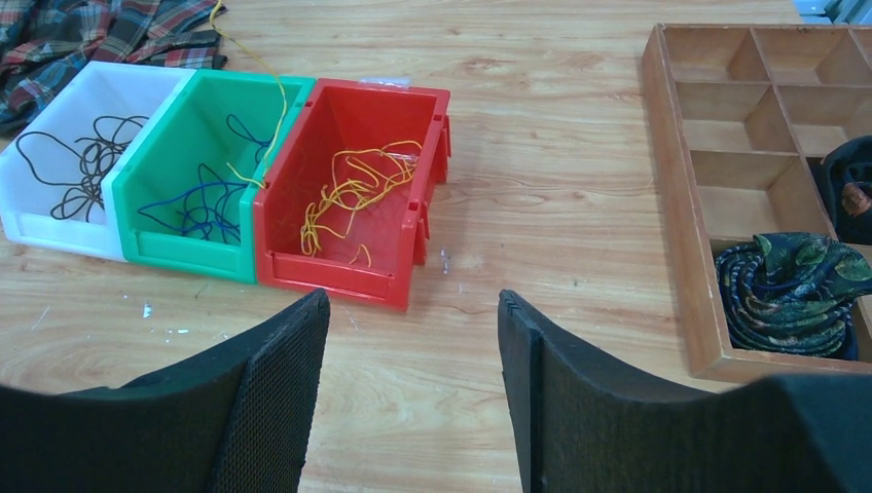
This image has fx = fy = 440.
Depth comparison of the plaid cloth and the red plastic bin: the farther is the plaid cloth.
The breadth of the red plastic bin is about 12 centimetres.
